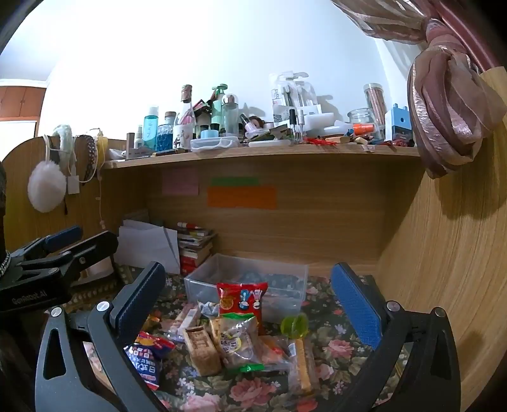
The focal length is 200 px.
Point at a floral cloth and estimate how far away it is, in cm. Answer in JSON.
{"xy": [340, 354], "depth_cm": 23.2}
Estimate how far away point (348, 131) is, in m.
0.266
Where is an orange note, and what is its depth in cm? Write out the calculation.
Position in the image: (221, 196)
Edges: (207, 197), (276, 197)
Apparent span = 276 - 207 = 69 px
True span ≈ 20.1 cm
Depth = focal length · true span / apparent span = 200 · 20.1 / 69 = 58.3 cm
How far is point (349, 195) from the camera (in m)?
0.462
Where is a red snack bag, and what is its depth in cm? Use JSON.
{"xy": [241, 298], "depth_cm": 31.6}
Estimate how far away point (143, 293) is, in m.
0.076
